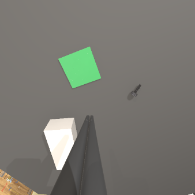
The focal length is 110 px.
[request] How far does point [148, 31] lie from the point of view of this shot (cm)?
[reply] 18.7cm
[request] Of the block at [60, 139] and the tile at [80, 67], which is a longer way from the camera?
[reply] the block
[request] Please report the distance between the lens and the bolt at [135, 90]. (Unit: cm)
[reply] 22.8cm
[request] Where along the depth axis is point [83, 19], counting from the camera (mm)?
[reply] 175mm
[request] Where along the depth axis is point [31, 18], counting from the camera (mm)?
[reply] 172mm
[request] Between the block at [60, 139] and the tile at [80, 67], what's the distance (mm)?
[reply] 163mm
